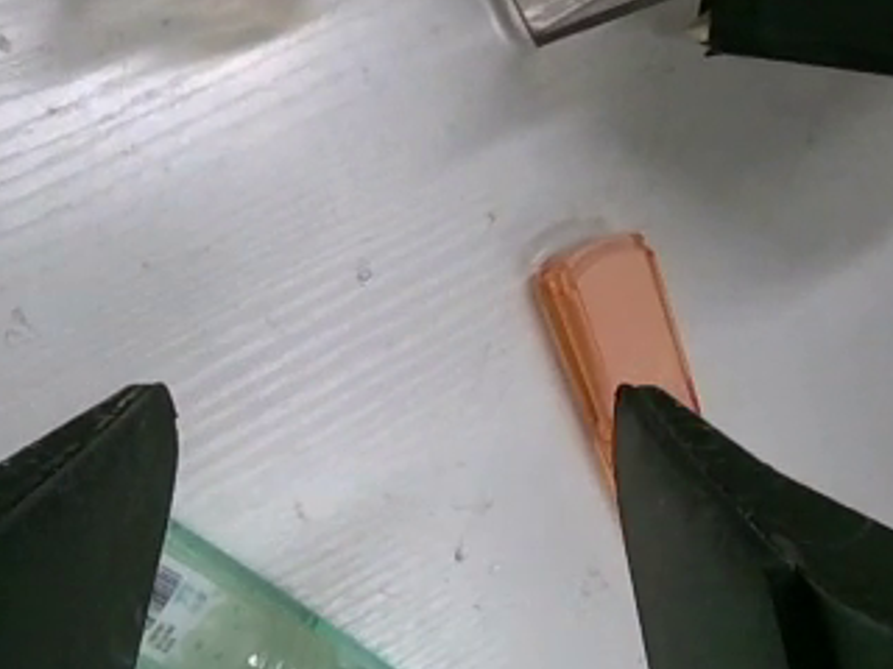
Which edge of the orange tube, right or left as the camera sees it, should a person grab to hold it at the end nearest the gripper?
Left
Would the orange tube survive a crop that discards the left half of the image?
Yes
